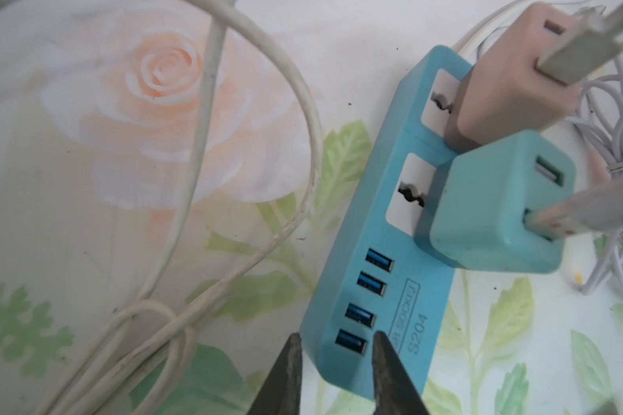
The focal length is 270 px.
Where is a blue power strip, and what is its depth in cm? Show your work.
Location: (384, 286)
Opposite edges: (353, 391), (445, 47)
Size in the image = √((445 − 353)² + (391 − 47)²) = 356 px
Physical size ≈ 15.6 cm
Distance = focal length × physical size ÷ size in the image = 270 × 15.6 ÷ 356 = 11.8 cm
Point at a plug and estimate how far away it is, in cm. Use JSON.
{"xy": [508, 99], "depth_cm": 9.7}
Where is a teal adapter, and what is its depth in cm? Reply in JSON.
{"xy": [513, 177], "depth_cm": 8.4}
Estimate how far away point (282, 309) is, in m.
0.125
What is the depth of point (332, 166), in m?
0.144
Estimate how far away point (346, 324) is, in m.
0.105
